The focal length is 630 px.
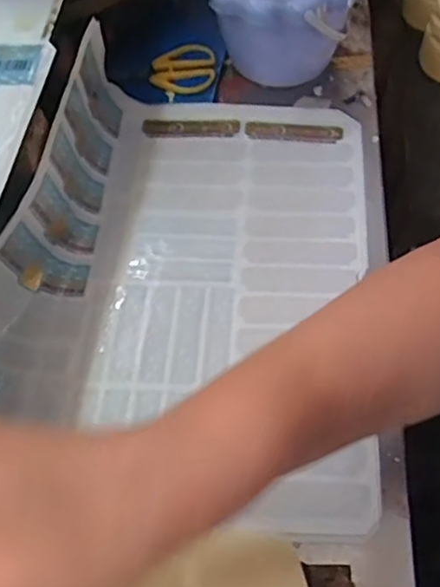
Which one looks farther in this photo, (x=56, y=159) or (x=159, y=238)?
(x=159, y=238)

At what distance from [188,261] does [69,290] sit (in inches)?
3.97

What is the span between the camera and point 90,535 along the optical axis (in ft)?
0.659

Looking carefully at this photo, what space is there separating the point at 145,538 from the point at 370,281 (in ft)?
0.612

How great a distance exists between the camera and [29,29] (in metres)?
0.495

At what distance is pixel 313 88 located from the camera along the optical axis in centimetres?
62.6

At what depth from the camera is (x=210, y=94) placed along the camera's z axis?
634mm

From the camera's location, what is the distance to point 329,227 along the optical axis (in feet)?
1.754

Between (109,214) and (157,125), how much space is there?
0.111 meters

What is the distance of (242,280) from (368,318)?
0.216 m

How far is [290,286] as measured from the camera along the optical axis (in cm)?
50.6

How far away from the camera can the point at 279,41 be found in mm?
560

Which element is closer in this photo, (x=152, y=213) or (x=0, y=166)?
(x=0, y=166)

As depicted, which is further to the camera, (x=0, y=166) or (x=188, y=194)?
(x=188, y=194)

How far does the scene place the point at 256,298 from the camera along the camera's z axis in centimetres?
50.4

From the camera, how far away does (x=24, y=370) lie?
19.01 inches

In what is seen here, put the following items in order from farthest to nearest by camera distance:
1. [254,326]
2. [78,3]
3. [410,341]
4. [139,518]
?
[78,3] → [254,326] → [410,341] → [139,518]

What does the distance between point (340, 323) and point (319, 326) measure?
0.011 metres

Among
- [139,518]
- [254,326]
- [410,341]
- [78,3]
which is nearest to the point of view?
[139,518]

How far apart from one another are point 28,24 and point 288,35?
0.216 metres

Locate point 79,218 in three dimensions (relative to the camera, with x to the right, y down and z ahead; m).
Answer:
(-0.123, -0.066, 0.559)

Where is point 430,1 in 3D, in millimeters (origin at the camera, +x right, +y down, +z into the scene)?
(352, -490, 1032)

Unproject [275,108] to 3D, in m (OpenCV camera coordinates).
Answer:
(0.054, -0.181, 0.614)
